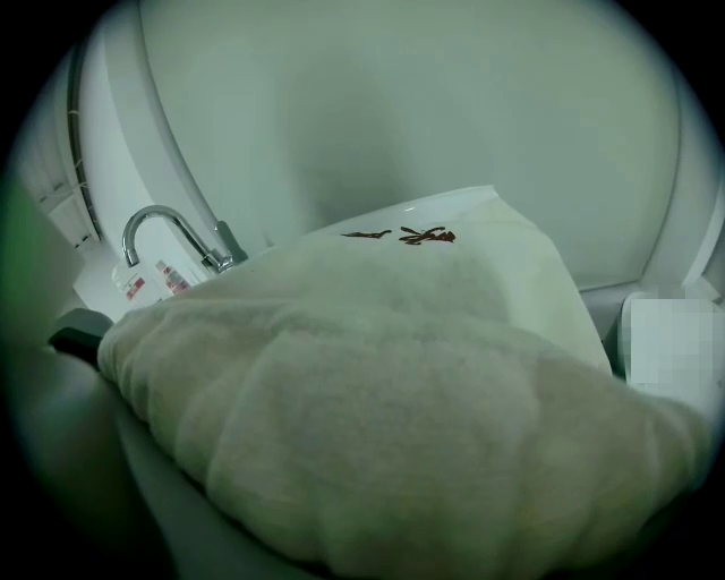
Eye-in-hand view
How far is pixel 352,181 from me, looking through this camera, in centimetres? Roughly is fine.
Estimated at 33 centimetres.
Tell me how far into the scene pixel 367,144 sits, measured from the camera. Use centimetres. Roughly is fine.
Roughly 27 centimetres from the viewpoint.
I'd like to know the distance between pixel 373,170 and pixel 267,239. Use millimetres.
Close to 387 millimetres.
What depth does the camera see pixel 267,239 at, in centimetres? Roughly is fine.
Roughly 50 centimetres.
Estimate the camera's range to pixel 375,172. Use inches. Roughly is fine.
Somewhere near 12 inches.
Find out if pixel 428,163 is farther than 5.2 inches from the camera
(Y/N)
Y.
